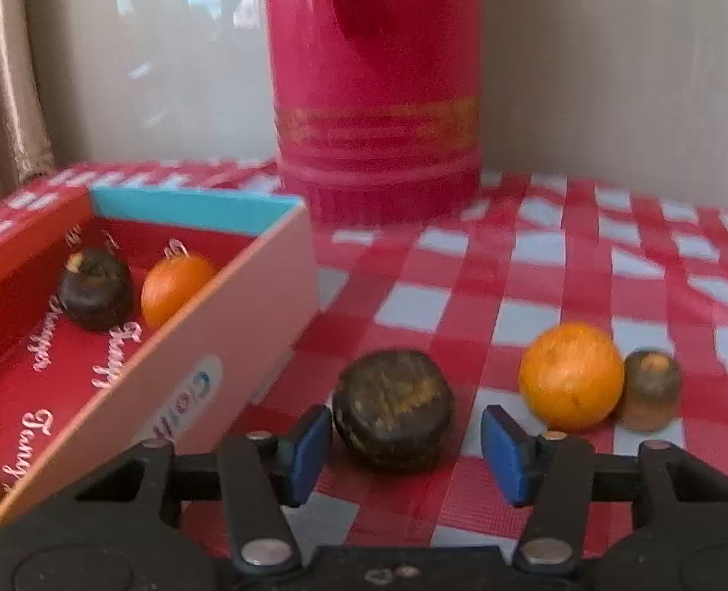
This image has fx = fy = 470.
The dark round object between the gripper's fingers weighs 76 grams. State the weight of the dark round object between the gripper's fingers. 76 grams
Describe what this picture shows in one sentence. A gripper with blue-padded fingers reaches toward a dark, round fruit-like object on a red-and-white checked tablecloth, with an open box holding two items on the left, an orange fruit and a small brownish object on the right, and a tall red container behind.
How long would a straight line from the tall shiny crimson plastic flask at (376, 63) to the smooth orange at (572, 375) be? About 193 millimetres.
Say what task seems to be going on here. The gripper seems to be picking up the dark round object, perhaps to put it in the box.
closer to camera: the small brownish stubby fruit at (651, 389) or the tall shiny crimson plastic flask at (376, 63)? The small brownish stubby fruit.
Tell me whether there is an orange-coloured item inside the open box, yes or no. Yes, there is.
